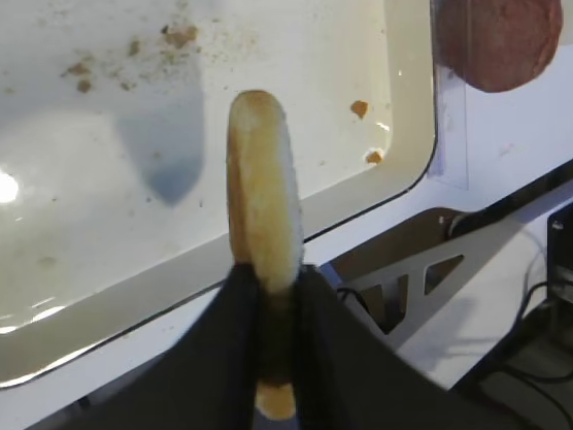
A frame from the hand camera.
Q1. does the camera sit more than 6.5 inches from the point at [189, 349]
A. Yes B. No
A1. B.

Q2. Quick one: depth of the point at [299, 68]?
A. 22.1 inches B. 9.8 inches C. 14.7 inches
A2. B.

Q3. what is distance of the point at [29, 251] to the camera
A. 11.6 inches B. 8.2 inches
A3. B.

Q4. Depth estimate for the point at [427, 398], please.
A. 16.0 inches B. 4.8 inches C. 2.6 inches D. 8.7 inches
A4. C.

